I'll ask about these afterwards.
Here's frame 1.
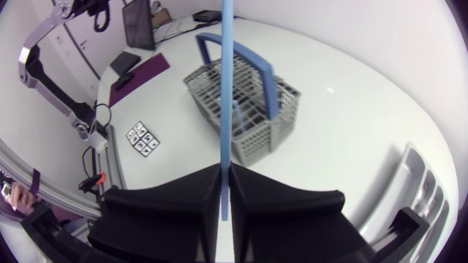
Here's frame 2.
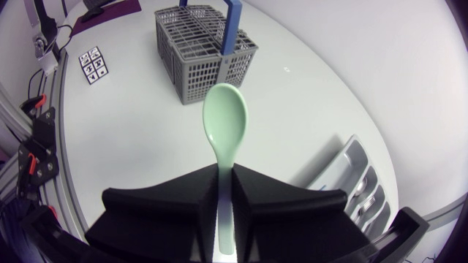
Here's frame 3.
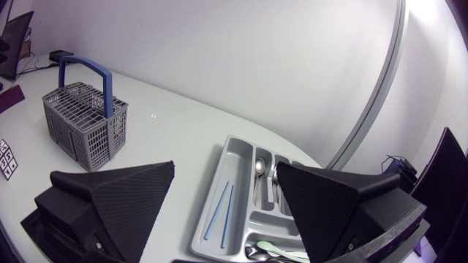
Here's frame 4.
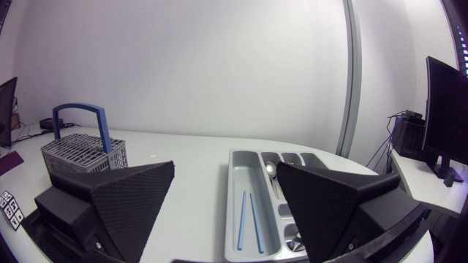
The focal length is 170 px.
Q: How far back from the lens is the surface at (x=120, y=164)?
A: Around 309 mm.
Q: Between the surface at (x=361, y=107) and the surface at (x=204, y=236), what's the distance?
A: roughly 1080 mm
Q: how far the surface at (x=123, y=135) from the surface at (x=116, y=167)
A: I'd say 512 mm.
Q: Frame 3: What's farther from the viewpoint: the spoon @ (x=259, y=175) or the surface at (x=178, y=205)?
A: The spoon @ (x=259, y=175) is the more distant one.
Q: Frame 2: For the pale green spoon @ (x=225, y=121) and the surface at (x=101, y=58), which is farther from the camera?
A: I think the surface at (x=101, y=58).
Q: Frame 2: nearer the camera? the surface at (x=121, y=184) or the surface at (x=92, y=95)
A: The surface at (x=121, y=184).
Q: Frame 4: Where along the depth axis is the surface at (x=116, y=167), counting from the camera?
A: 288 mm.
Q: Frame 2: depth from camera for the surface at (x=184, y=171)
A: That's 267 mm.
